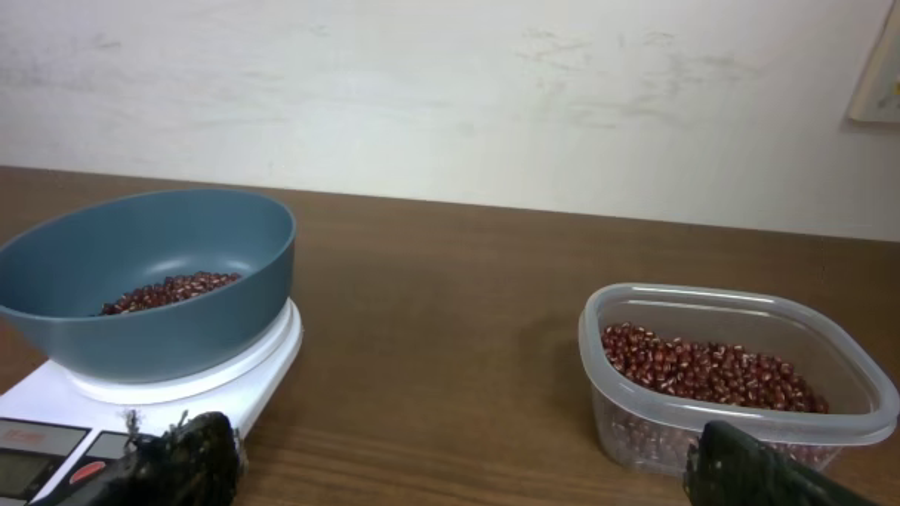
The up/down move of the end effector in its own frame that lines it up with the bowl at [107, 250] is 6.2 cm down.
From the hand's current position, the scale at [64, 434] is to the left.
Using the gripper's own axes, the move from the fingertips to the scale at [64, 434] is 22.9 cm left, 12.7 cm down and 13.1 cm forward.
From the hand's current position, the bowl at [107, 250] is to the left.
